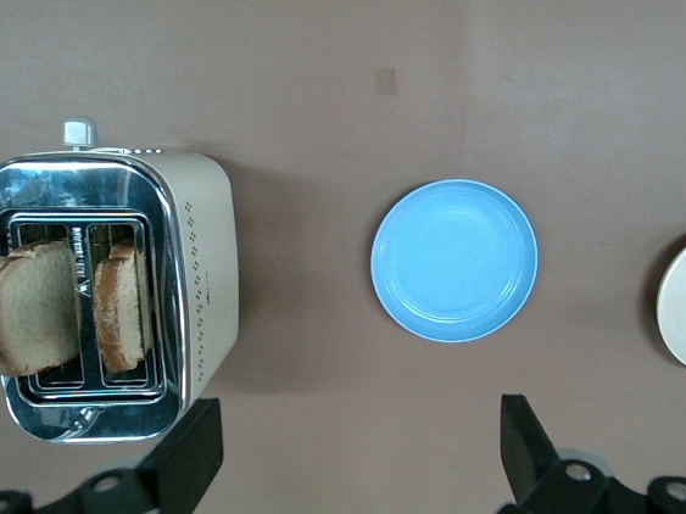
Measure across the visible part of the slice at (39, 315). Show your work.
True size: about 10.2 cm
Opposite edges: (39, 241), (39, 370)
Size in pixels = 370 - 241 = 129 px
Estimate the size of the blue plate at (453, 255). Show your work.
True size: about 20.0 cm
Opposite edges: (371, 260), (536, 260)
Size in pixels = 536 - 371 = 165 px
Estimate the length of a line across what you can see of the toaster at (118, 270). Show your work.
True size: about 25.2 cm
Opposite edges: (118, 148), (120, 439)
Size in pixels = sqrt((120 - 118)^2 + (439 - 148)^2) = 291 px
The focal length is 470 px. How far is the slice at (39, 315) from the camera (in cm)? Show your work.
Depth = focal length * true size / size in pixels = 470 * 10.2 / 129 = 37.2 cm
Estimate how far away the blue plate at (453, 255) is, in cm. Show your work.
Depth = focal length * true size / size in pixels = 470 * 20.0 / 165 = 57.0 cm
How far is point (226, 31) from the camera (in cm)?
52.2
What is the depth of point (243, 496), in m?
0.620
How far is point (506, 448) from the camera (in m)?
0.143
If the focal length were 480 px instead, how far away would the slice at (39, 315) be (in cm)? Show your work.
Depth = focal length * true size / size in pixels = 480 * 10.2 / 129 = 38.0 cm
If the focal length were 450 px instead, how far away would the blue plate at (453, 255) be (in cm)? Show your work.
Depth = focal length * true size / size in pixels = 450 * 20.0 / 165 = 54.5 cm
